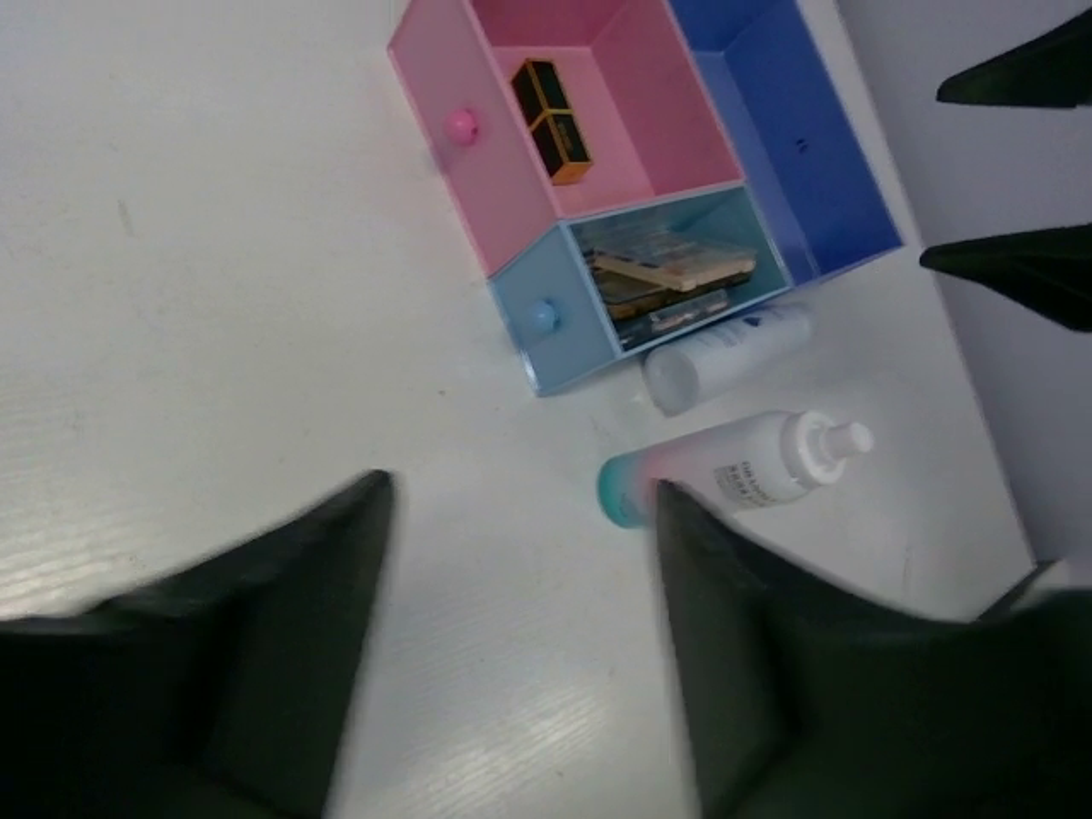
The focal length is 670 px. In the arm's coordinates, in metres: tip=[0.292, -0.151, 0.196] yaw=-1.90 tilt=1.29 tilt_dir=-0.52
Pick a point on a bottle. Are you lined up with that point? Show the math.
Bottle: pixel (768, 459)
Where the gripper would land, going straight down: (302, 571)
Offset right in the picture ≈ 0.163 m
Offset up in the picture ≈ 0.049 m
Picture right, in the arm's axes = (cos(yaw), sin(yaw)) = (cos(-1.90), sin(-1.90)) = (-0.323, -0.946)
Picture up, in the arm's axes = (-sin(yaw), cos(yaw)) = (0.946, -0.323)
Move = offset right × picture right + offset up × picture up = 0.163 × (-0.323, -0.946) + 0.049 × (0.946, -0.323) = (-0.006, -0.170) m
New position = tip + move = (0.292, -0.151) + (-0.006, -0.170) = (0.286, -0.321) m
Length of the move = √((-0.006)² + (-0.170)²) = 0.170 m
Lined up (within 0.02 m)? 0.170 ≥ 0.02, so no
